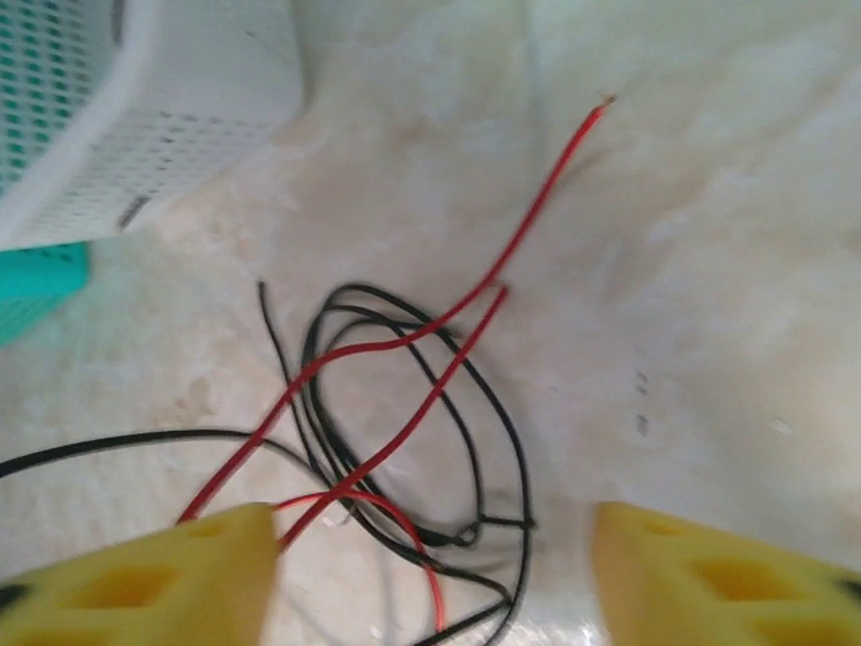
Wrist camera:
Prompt: Does the teal basket at (36, 276) have to shift right or left so it's in the horizontal middle of the photo?
Response: Right

Prompt: Gripper fingertips to the white basket at (132, 100), straight line: more than 0.35 m?
Response: No

Prompt: For the teal basket at (36, 276) to reach the white basket at (132, 100), which vertical direction in the image does it need to move?
Response: Up

